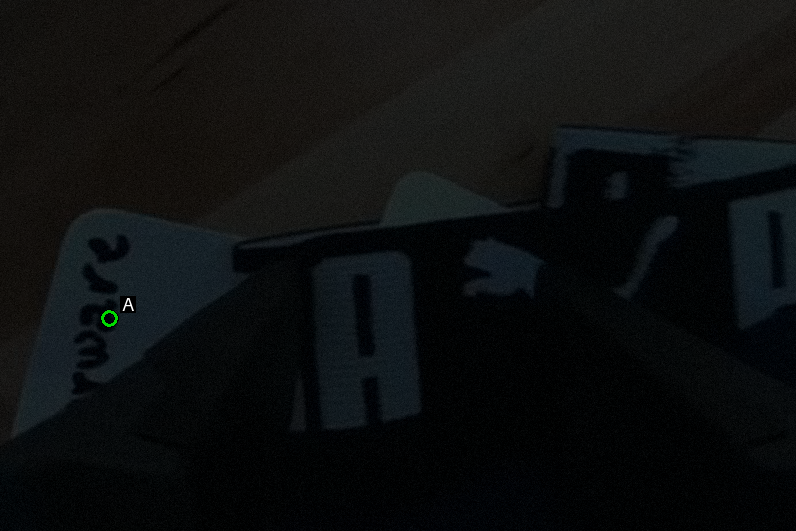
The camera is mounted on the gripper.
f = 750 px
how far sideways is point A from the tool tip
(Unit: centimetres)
Left: 4.3 cm

